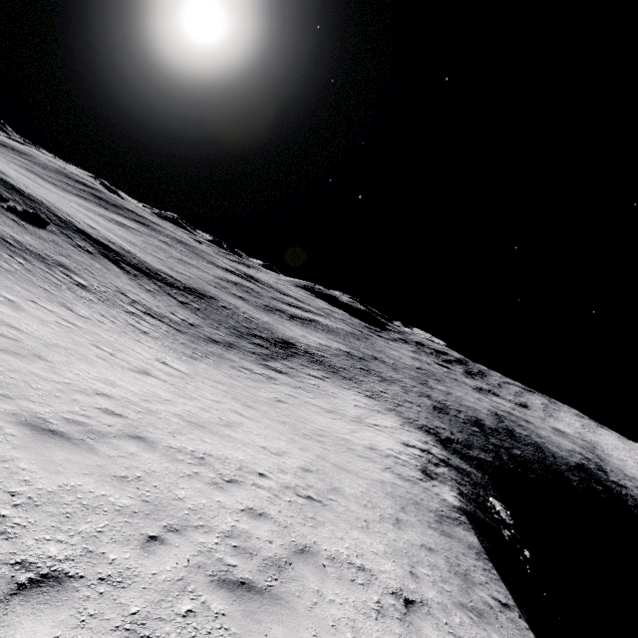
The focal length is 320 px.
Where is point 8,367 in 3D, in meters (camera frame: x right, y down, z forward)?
(-6.84, 1.06, 7.02)

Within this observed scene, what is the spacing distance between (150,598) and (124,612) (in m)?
0.32

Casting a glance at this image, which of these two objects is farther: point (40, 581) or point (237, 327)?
point (237, 327)

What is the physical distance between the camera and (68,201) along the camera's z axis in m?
56.8

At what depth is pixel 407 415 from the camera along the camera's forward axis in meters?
35.7

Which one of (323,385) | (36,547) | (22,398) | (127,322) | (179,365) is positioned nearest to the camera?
(36,547)

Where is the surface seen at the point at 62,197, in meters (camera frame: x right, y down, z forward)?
(-46.85, -22.10, 58.22)

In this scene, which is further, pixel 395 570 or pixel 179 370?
pixel 179 370

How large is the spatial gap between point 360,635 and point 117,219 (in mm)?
92297

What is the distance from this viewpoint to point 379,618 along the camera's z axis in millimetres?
5102

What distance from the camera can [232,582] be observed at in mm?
4301

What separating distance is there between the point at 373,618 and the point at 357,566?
123 centimetres

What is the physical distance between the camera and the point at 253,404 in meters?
16.5

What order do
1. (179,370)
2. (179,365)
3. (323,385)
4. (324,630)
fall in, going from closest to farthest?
(324,630) → (179,370) → (179,365) → (323,385)

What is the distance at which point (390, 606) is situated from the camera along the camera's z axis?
5.54 meters

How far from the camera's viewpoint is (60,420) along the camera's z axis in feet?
19.7

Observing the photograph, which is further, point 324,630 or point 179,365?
point 179,365

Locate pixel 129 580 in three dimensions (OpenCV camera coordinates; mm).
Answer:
(-2120, 2921, 3561)

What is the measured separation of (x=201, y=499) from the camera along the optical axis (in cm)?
581

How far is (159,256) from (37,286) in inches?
1613

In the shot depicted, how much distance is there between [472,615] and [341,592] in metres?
3.99

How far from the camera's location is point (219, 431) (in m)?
10.0

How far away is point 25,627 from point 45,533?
1.13 meters
